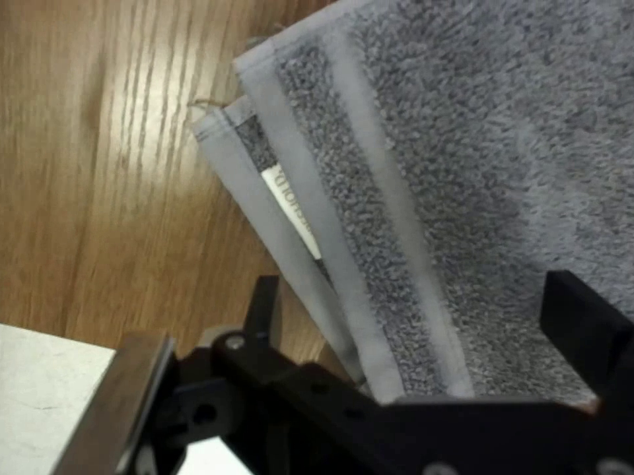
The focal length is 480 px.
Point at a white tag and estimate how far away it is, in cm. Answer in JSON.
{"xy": [274, 173], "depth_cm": 18.1}
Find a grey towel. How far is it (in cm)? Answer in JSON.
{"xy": [512, 137], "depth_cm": 16.8}
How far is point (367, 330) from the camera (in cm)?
19.0
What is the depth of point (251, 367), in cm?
10.4
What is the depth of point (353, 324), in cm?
19.0
